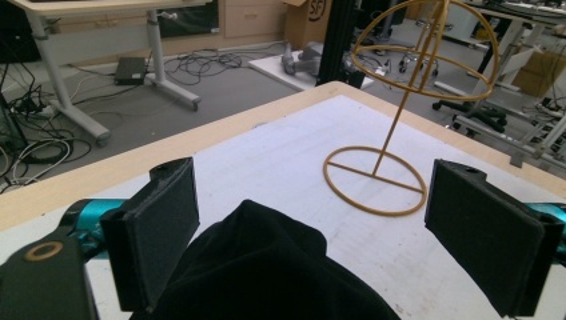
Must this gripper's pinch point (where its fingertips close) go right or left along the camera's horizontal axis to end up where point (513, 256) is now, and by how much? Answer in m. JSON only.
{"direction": "right", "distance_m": 0.037}

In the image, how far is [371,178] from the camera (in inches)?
17.73

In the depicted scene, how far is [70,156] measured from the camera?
1.332 meters

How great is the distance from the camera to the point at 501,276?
2.44 inches

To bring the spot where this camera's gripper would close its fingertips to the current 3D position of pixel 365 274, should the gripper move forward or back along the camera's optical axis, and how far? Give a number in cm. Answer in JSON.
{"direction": "forward", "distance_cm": 19.9}

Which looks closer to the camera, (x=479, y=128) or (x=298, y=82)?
(x=479, y=128)

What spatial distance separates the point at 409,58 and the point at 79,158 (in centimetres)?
291.8

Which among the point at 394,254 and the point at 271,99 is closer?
the point at 394,254

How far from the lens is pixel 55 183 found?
38.0 centimetres

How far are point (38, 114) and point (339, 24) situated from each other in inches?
65.62

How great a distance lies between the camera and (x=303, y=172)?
0.443 meters

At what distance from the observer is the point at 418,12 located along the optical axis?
434.1 cm

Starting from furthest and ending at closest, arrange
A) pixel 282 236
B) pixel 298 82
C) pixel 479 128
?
1. pixel 298 82
2. pixel 479 128
3. pixel 282 236

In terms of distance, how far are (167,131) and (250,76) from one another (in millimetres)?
939

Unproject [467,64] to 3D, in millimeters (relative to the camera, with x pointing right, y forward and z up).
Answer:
(2016, 3106, 1022)

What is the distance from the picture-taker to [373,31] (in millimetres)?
3483

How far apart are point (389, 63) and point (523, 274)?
3174mm

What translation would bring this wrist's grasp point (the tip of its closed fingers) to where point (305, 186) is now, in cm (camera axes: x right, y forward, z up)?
(2.3, 30.6, -3.3)

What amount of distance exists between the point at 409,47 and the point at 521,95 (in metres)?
1.172

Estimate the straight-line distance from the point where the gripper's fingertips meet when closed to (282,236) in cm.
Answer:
3.9

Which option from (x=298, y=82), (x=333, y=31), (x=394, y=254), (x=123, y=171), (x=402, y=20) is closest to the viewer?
(x=394, y=254)

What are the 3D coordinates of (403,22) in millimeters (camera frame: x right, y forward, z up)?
(1865, 4392, 2097)

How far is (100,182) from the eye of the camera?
392 mm

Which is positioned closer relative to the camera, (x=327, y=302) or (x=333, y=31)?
(x=327, y=302)

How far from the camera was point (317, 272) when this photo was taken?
0.389ft

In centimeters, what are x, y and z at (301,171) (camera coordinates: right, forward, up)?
(2.9, 44.4, -1.9)

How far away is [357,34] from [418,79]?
115.4cm
